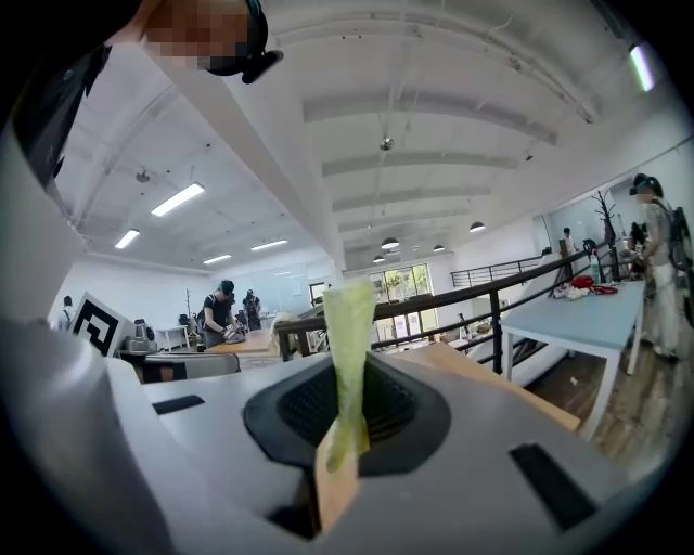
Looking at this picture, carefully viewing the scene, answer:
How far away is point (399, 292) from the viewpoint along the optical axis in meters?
6.692

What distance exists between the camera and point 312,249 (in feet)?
17.668

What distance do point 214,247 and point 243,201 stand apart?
9.053 ft

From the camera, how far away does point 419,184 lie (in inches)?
158.97

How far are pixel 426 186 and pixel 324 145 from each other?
314.4cm

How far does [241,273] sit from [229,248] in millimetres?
992

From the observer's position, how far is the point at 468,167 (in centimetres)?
322.8

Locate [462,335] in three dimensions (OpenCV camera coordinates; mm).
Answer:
(4328, 2480, 5486)

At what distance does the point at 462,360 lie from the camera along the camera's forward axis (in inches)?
23.51

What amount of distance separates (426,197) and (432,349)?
4760 mm

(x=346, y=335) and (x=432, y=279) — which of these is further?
(x=432, y=279)

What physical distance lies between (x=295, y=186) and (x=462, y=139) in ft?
11.575

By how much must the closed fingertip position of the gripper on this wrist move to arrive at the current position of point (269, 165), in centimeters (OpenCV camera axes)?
(-61.3, -85.6, 90.8)

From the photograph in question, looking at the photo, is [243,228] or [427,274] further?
[427,274]

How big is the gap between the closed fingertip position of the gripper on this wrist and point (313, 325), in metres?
0.938

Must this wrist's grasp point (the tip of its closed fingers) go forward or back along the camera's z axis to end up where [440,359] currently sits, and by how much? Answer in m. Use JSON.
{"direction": "forward", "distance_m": 0.556}

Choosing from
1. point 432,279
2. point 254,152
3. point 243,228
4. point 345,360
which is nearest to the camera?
point 345,360

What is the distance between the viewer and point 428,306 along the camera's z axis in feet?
3.172

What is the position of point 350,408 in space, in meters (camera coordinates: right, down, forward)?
(-0.001, 0.087, 0.087)

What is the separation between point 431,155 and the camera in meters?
3.004

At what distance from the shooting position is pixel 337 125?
2.089 meters

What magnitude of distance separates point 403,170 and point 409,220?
227.1 centimetres

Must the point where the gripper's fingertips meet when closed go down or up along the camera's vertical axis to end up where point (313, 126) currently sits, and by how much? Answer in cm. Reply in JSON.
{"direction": "up", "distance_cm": 235.9}

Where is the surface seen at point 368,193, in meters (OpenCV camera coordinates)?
(0.435, -2.199, 4.259)

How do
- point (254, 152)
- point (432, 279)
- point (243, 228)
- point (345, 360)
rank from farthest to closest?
point (432, 279) → point (243, 228) → point (254, 152) → point (345, 360)

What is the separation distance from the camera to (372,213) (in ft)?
16.436

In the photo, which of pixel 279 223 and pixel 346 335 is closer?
pixel 346 335
